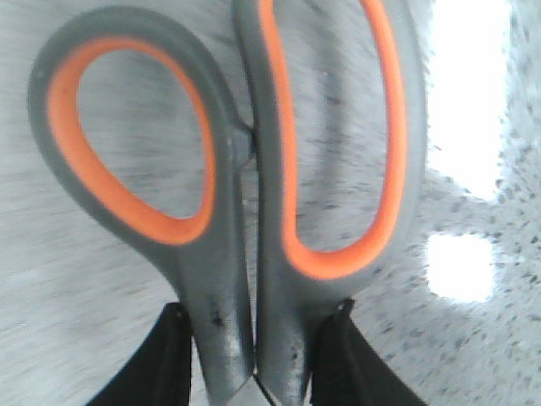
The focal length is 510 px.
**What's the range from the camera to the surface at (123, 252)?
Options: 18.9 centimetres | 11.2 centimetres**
18.9 centimetres

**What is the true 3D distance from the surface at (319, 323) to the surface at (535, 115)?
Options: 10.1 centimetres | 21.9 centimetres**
10.1 centimetres

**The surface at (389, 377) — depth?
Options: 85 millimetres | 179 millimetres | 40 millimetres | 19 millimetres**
85 millimetres

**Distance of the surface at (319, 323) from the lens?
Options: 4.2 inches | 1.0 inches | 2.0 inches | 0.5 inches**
4.2 inches

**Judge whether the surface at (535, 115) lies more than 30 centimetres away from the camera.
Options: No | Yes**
No

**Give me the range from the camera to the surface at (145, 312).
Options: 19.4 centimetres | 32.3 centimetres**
19.4 centimetres

